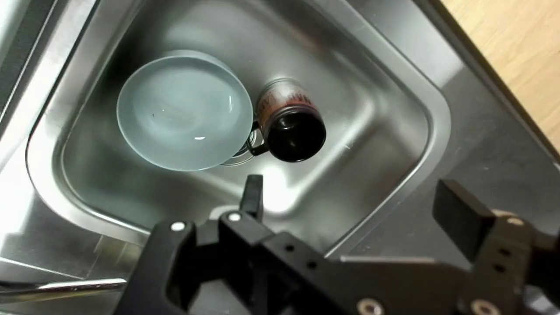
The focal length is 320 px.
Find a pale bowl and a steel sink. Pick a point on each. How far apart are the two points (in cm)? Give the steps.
Pale bowl: pixel (183, 114), depth ≈ 50.5 cm
Steel sink: pixel (390, 127), depth ≈ 53.0 cm
Difference in the image plane ≈ 33.4 cm
Depth difference = 53.0 − 50.5 = 2.5 cm
Total distance = √(difference in the image plane² + depth difference²) = √(33.4² + 2.5²) = 33.5 cm
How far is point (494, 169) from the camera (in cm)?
51.8
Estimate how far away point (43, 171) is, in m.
0.367
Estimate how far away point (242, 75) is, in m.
0.494
